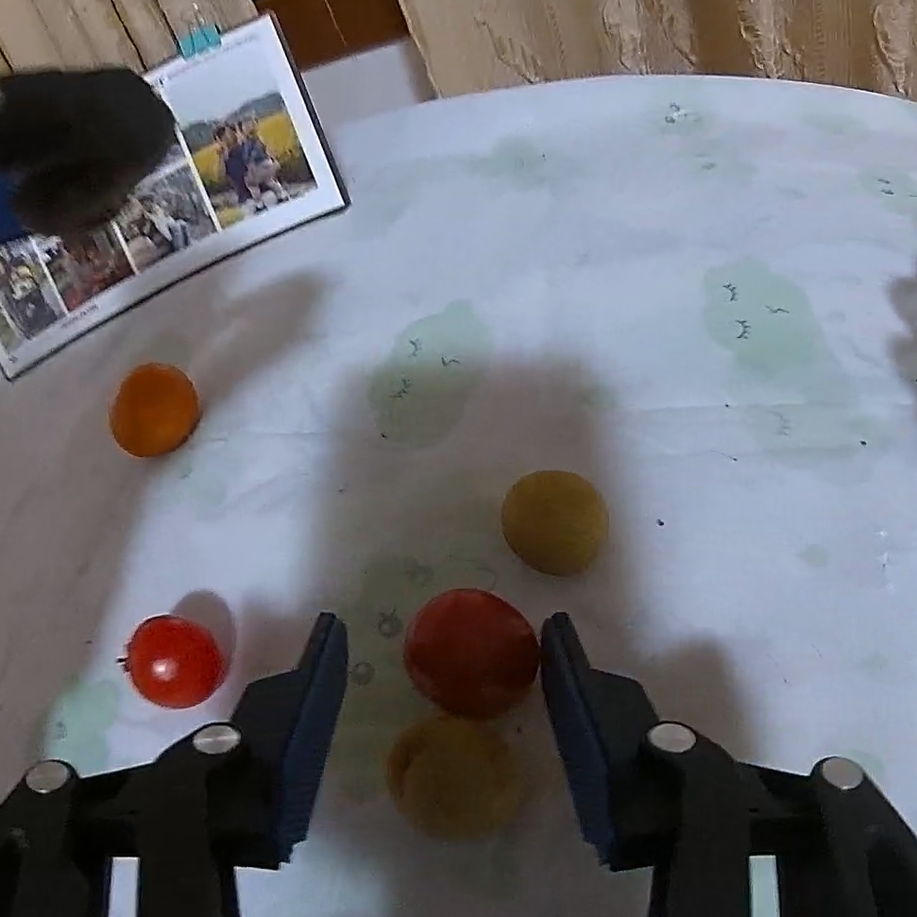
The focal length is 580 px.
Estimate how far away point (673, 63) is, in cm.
48.8
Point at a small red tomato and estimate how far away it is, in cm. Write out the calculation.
Location: (468, 648)
Opposite edges: (436, 704), (507, 603)
Apparent size = √((507 - 436)² + (704 - 603)²) = 123 px
Actual size ≈ 2.7 cm
Distance from the camera = focal length × actual size / apparent size = 580 × 2.7 / 123 = 12.7 cm
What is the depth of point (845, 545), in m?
0.122
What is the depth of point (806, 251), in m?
0.193
